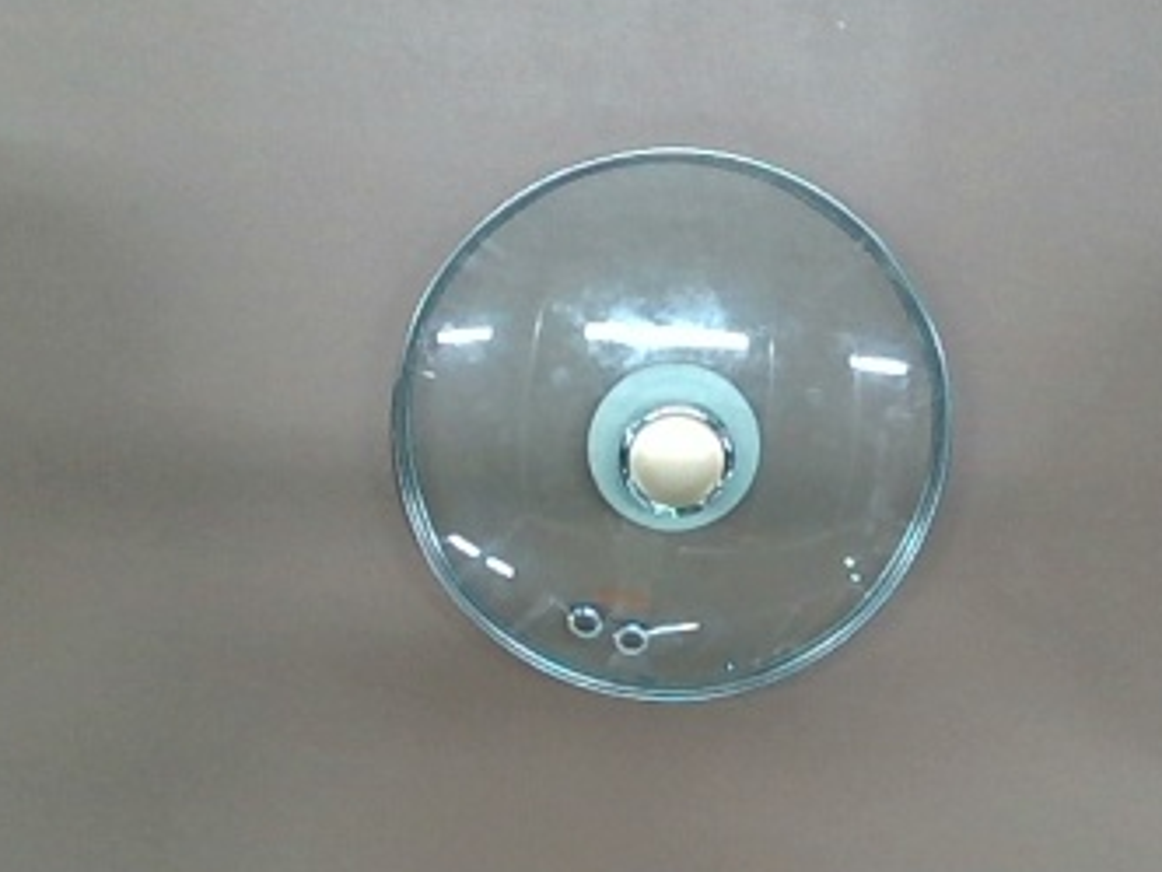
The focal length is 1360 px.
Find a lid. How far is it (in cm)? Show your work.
Position in the image: (670, 397)
Edges: (397, 425), (946, 425)
Size in the image = 946 − 397 = 549 px
Real size ≈ 23.6 cm
Distance = focal length × real size ÷ size in the image = 1360 × 23.6 ÷ 549 = 58.5 cm
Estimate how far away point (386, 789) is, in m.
0.608
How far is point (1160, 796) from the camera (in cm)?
61.5
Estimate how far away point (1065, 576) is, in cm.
59.8
